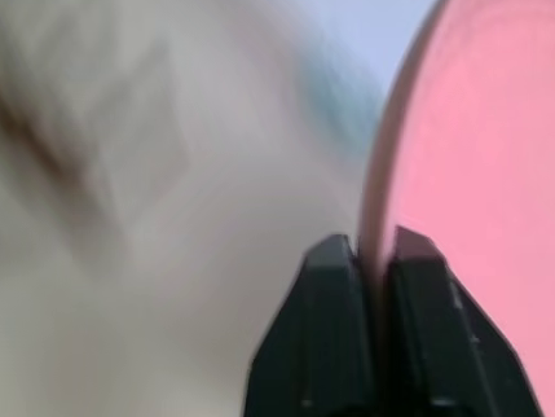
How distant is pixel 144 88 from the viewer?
13.70 inches

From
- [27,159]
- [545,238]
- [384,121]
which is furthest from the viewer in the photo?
[27,159]

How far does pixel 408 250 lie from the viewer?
0.078 m

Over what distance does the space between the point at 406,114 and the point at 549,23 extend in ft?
0.309

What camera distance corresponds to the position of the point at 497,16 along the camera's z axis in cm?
13.3

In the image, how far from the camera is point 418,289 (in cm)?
7.1

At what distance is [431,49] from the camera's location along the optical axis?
0.093 metres

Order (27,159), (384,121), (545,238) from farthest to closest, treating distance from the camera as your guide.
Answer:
(27,159) > (545,238) > (384,121)

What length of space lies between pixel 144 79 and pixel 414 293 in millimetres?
318

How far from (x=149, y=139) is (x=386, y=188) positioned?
271 millimetres

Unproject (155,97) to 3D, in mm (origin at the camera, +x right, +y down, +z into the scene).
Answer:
(-82, -75, 353)

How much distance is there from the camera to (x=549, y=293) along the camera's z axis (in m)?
0.142

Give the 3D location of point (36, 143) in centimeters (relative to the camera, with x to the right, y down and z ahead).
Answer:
(-12.2, -3.3, 26.8)

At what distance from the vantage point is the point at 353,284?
0.239 feet

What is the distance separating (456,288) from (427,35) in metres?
0.050

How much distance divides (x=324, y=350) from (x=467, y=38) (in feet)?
0.321

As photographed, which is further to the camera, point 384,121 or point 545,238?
point 545,238

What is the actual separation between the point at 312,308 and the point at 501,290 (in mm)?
82

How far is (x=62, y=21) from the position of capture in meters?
0.318

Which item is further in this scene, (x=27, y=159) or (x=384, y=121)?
(x=27, y=159)

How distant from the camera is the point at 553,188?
0.482ft

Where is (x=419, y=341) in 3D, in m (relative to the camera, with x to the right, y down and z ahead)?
(0.019, 0.017, 0.065)
